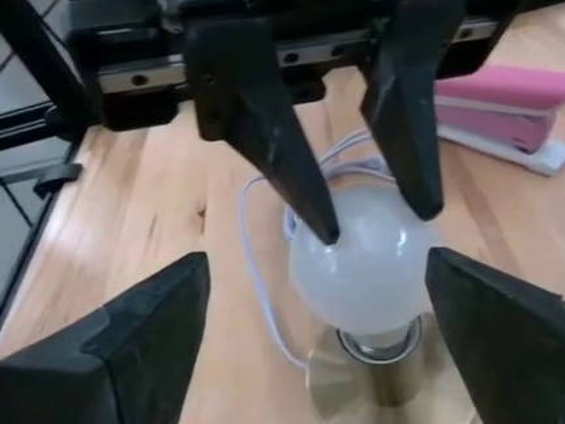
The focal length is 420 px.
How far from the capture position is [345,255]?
5.74 inches

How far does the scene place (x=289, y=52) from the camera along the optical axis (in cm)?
15.6

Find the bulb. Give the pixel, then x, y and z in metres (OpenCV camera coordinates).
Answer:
(367, 275), at (0.029, 0.021, 0.144)

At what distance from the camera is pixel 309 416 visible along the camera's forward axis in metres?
0.241

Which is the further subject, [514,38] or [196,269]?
[514,38]

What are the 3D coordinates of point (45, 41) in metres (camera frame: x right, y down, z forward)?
(-0.255, -0.184, 0.450)

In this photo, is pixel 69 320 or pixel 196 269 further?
pixel 69 320

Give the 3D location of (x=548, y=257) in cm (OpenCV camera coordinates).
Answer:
(17.0, 2.9, 27.1)

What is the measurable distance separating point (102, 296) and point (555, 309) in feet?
1.104

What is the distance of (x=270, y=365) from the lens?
10.60 inches

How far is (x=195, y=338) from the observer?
96 millimetres

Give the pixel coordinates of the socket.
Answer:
[379,359]

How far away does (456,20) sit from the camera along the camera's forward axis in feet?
0.514

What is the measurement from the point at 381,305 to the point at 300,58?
0.096 meters

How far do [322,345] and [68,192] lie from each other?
0.332 meters

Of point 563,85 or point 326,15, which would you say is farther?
point 563,85

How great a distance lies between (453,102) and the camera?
320 mm

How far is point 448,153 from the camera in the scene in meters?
0.350
